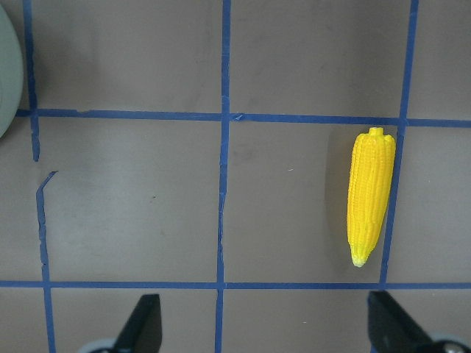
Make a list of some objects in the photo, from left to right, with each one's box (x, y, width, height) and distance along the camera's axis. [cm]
1. pale green plate: [0, 5, 23, 132], 39.7 cm
2. yellow toy corn: [347, 127, 48, 140], 41.6 cm

